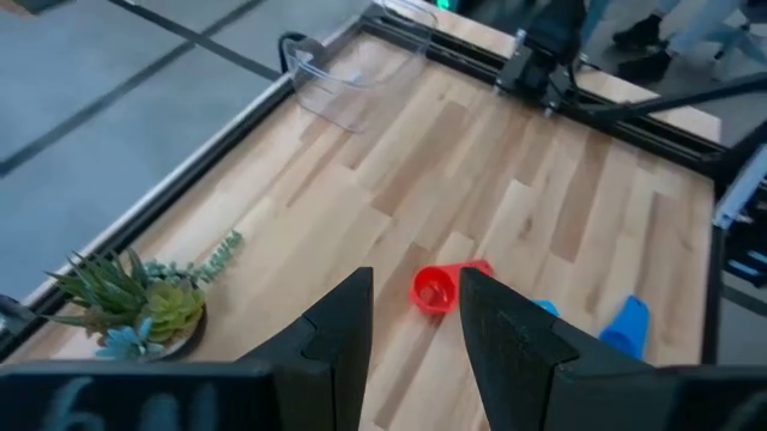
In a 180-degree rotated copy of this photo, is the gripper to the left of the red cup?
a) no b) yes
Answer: a)
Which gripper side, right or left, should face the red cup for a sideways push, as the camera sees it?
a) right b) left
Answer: a)
